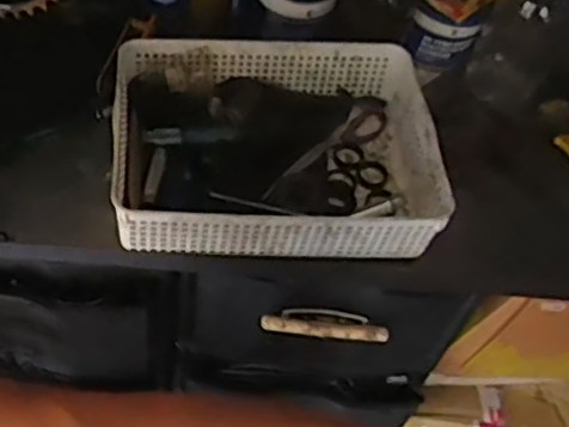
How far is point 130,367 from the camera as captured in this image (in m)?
0.908

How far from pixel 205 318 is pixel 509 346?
0.398m

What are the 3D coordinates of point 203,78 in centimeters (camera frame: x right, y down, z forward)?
(-9.5, -15.7, 88.1)

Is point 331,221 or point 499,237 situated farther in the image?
point 499,237

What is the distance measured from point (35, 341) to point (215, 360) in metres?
0.224

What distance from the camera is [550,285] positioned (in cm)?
82.2

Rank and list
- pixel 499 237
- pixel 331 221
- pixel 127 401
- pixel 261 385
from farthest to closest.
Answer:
1. pixel 261 385
2. pixel 499 237
3. pixel 331 221
4. pixel 127 401

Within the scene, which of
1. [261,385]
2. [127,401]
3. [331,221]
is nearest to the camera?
[127,401]

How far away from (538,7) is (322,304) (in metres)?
0.404

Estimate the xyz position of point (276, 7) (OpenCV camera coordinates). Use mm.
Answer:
(-10, -248, 917)

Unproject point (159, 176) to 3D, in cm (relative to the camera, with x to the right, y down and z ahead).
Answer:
(-13.3, -3.9, 80.3)

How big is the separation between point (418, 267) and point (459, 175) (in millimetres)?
144

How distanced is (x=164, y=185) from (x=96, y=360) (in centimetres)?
24.0

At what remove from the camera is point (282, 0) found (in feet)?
2.983

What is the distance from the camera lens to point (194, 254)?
0.762 metres

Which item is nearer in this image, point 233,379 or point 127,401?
point 127,401

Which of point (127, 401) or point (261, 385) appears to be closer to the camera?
point (127, 401)

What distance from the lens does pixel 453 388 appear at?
1.168m

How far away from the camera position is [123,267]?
78.0 centimetres

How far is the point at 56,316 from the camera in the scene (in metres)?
0.814

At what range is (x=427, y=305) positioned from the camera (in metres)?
0.850

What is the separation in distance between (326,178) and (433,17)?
0.259 meters

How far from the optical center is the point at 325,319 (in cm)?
87.7
